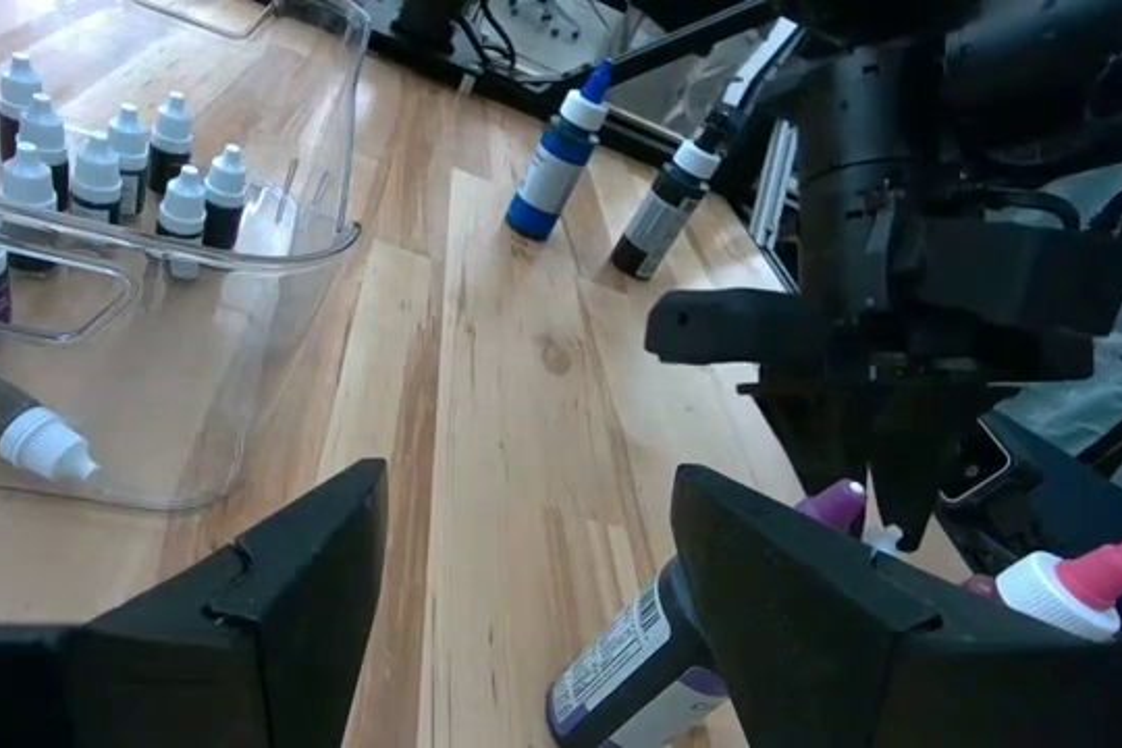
> How wide do my fingers need to spread to hold the white cap at (x=42, y=445)? [centimeters]
1.5 cm.
